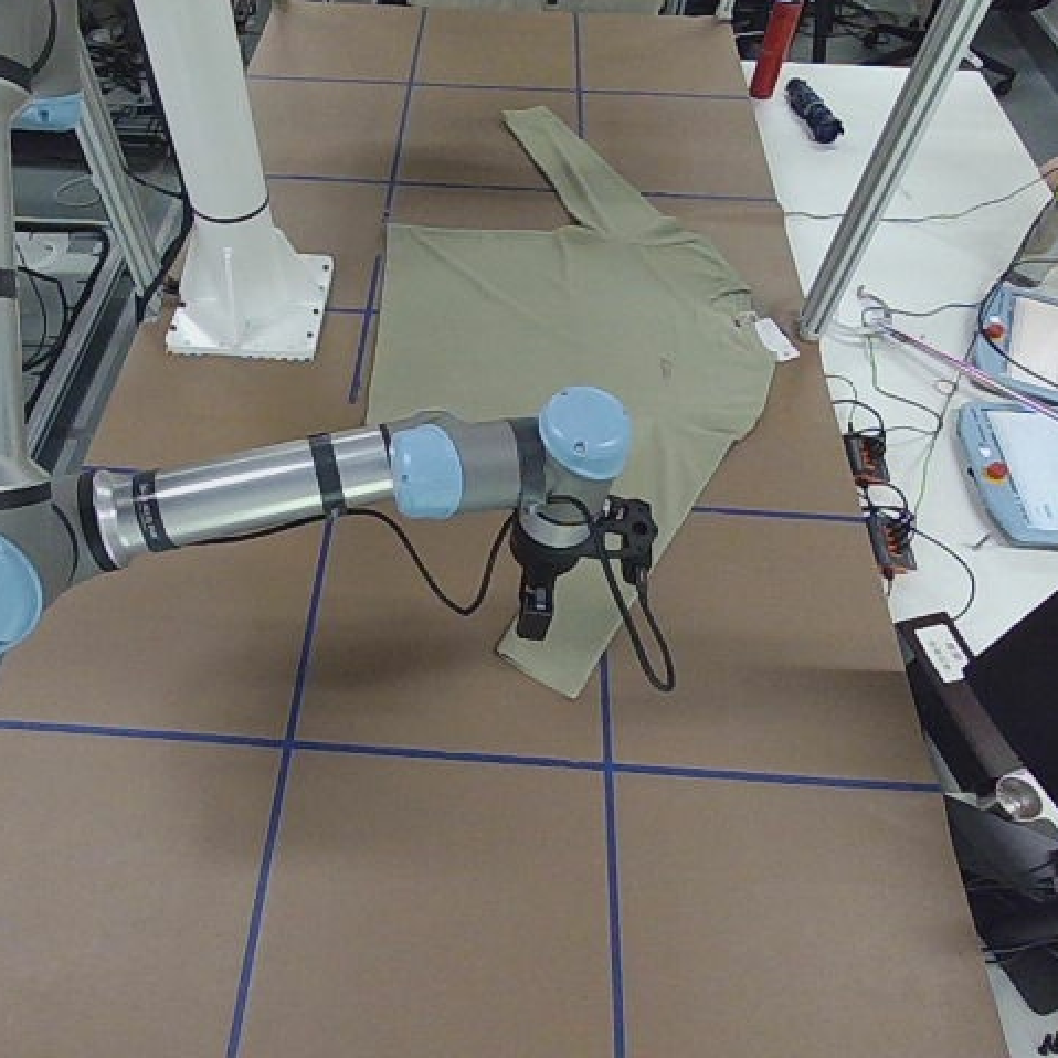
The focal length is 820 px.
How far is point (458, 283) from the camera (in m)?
1.517
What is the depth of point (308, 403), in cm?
134.8
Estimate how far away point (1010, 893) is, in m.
0.989
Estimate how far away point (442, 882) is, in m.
0.927
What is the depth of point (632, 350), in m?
1.415
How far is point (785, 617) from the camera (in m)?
1.121
